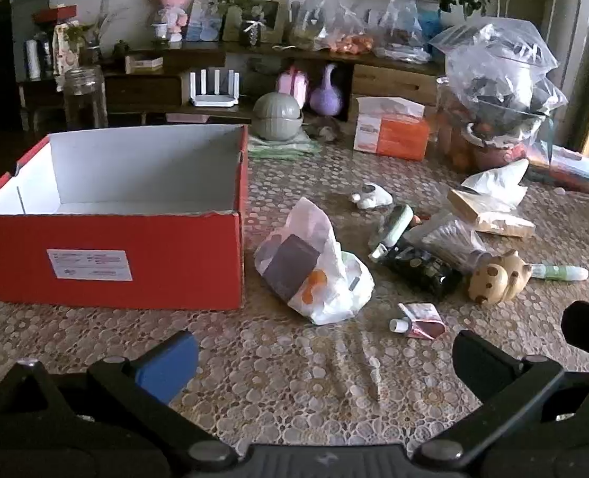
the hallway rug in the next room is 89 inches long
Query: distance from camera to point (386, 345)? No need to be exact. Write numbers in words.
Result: Thirty-five centimetres
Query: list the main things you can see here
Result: red box, plastic bags, orange box, glass jar, small tube, patterned tablecloth, gripper
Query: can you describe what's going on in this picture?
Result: a gripper is reaching over a table with a round-patterned cover, with an open red box on the left and a loose pile of small items and bags on the right. behind it there's a cluttered wooden shelf or cabinet with plastic bags, a jar and a white device that looks like a router. nothing seems to be held in the gripper right now.
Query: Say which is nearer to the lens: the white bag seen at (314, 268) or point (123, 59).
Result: The white bag seen at (314, 268)
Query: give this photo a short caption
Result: gripper over a cluttered table
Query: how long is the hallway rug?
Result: 89 inches
